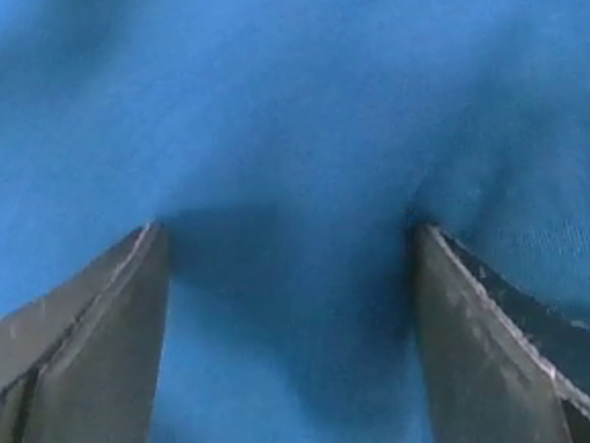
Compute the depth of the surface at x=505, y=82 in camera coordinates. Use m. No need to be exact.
0.14 m
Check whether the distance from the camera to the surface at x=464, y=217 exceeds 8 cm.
Yes
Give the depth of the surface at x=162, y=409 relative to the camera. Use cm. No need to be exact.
16 cm
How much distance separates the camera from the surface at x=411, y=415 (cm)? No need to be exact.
16 cm
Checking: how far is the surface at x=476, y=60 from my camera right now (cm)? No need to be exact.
14 cm
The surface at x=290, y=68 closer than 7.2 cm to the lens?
No
